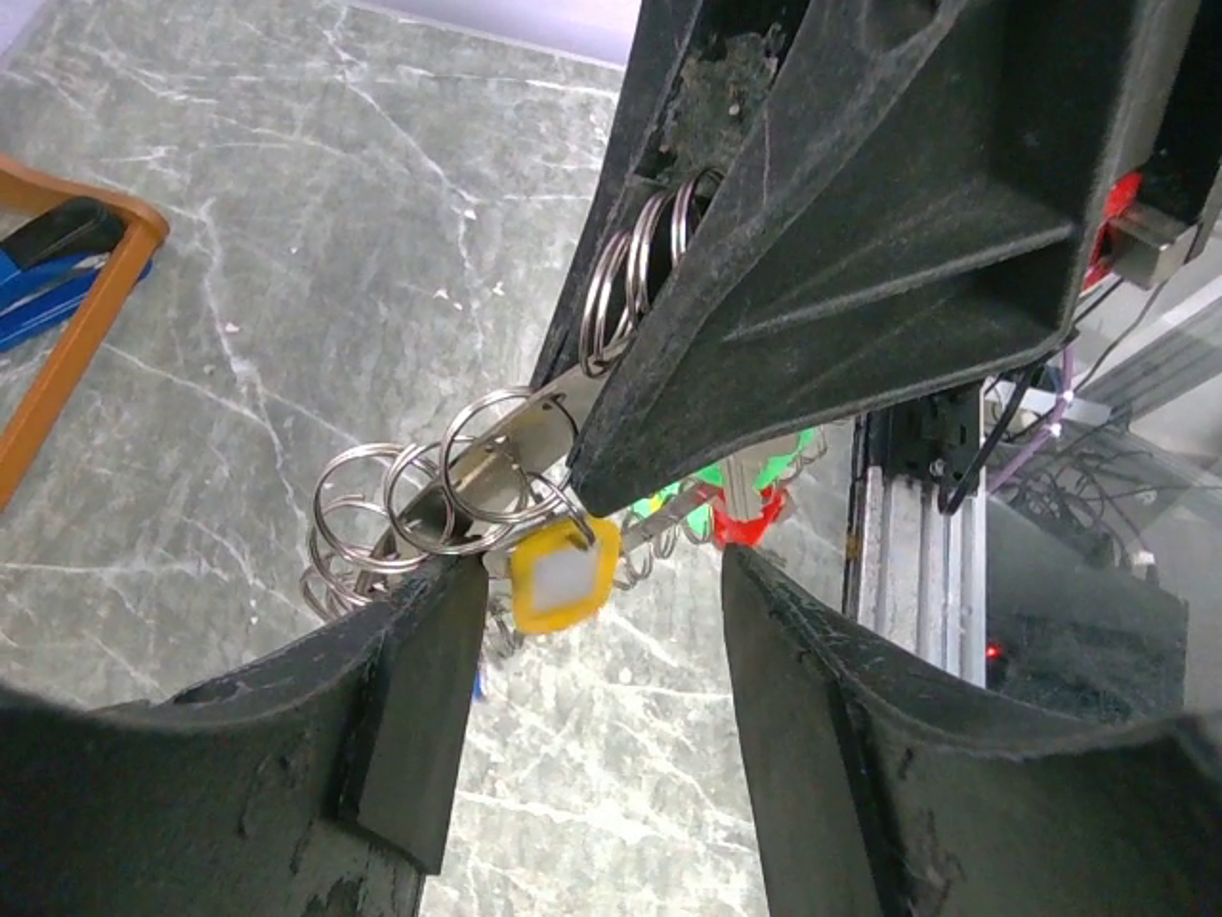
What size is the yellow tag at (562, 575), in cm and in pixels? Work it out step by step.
True size ≈ 1.9 cm
Edge pixels: (510, 579), (613, 573)
Apparent size = √((613 − 510)² + (579 − 573)²) = 103 px
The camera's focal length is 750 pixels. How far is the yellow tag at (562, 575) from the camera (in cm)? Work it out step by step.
Distance from the camera = focal length × true size / apparent size = 750 × 1.9 / 103 = 13.8 cm
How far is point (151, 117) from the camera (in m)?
0.583
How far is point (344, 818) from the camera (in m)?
0.077
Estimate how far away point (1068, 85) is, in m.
0.089
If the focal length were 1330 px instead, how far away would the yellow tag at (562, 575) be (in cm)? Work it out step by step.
Distance from the camera = focal length × true size / apparent size = 1330 × 1.9 / 103 = 24.5 cm
